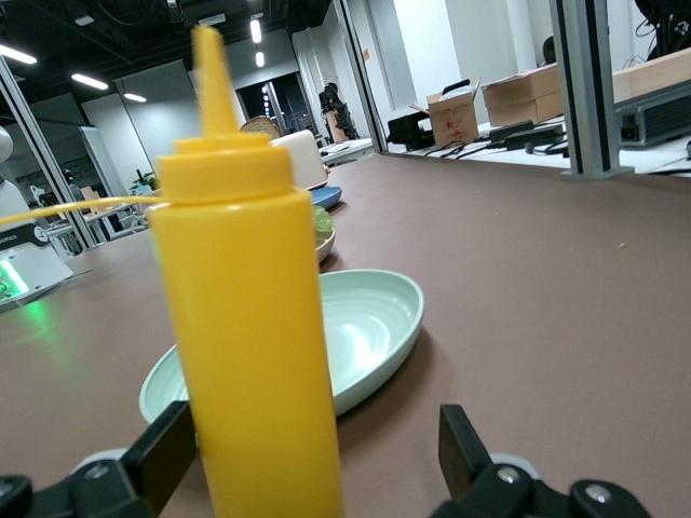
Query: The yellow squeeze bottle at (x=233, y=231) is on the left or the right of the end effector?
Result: left
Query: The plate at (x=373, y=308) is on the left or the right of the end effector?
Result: right
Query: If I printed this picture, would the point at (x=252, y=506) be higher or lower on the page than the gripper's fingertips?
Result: Lower
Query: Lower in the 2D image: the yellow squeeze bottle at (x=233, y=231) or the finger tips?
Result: The finger tips
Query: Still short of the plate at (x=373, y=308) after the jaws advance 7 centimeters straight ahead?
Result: Yep
